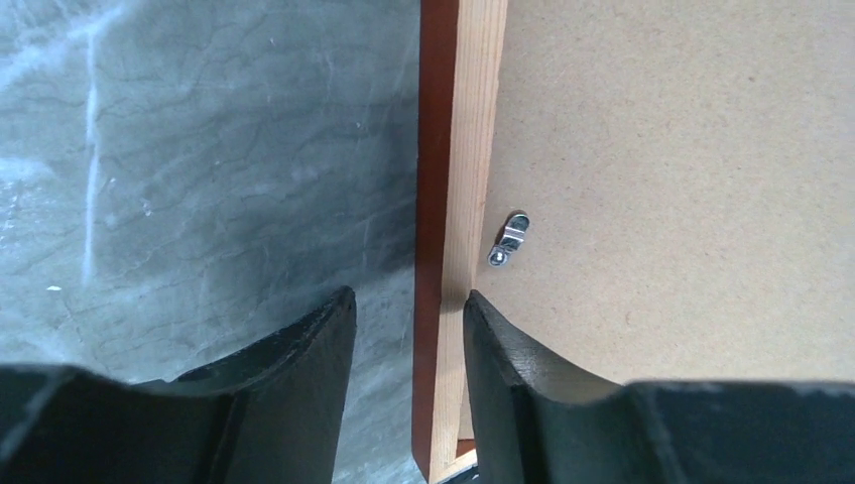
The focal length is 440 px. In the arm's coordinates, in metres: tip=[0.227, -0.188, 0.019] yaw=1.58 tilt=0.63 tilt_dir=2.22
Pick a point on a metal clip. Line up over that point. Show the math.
Metal clip: pixel (508, 241)
Going straight down, the gripper lands at: (393, 278)
Offset right in the picture ≈ 0.045 m
Offset up in the picture ≈ 0.008 m
Picture right, in the arm's axes = (cos(yaw), sin(yaw)) = (cos(1.58), sin(1.58)) = (-0.009, 1.000)
Picture up, in the arm's axes = (-sin(yaw), cos(yaw)) = (-1.000, -0.009)
Move = offset right · picture right + offset up · picture up = 0.045 · (-0.009, 1.000) + 0.008 · (-1.000, -0.009) = (-0.008, 0.045) m
Target = tip + move = (0.227, -0.188) + (-0.008, 0.045) = (0.219, -0.143) m
Length of the move = √((-0.008)² + 0.045²) = 0.046 m
Lined up to begin with (within 0.02 m)? 0.046 ≥ 0.02, so no
